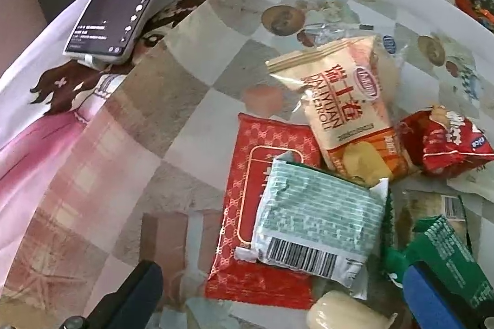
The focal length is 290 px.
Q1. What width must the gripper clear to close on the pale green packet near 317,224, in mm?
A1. 61 mm

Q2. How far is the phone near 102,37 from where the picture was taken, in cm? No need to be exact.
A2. 18 cm

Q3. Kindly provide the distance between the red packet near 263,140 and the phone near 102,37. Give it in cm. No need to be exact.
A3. 17 cm

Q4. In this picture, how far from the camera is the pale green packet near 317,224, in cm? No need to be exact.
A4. 13 cm

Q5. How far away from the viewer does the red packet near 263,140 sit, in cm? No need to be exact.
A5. 17 cm

